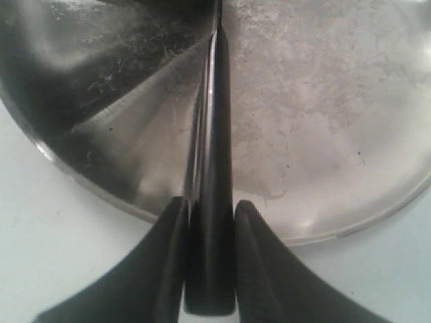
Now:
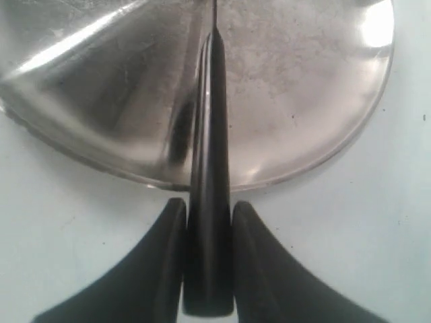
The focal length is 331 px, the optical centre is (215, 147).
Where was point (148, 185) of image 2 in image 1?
hidden
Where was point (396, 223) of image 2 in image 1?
out of view
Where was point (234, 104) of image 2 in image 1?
[290, 142]
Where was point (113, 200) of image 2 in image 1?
hidden
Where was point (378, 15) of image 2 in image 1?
out of view
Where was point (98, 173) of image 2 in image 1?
[144, 224]
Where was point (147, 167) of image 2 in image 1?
hidden
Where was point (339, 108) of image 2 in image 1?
[413, 141]
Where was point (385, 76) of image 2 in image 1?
out of view
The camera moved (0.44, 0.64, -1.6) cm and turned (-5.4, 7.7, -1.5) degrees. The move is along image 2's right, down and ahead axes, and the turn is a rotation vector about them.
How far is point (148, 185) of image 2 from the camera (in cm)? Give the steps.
Match in image 1: hidden, so can't triangulate
Estimated depth: about 15.4 cm
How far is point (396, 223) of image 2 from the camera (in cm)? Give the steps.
Match in image 1: out of view, so can't triangulate
Estimated depth: about 19.6 cm
